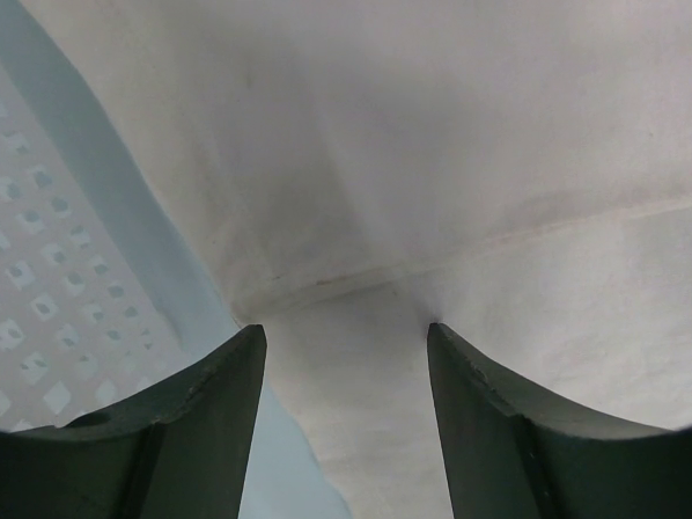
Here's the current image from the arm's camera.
Q1. Tell me whether the cloth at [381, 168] is left or right of the end effector.
A1. Right.

Q2. Give me the range from the camera to the cloth.
A2. 12.6 cm.

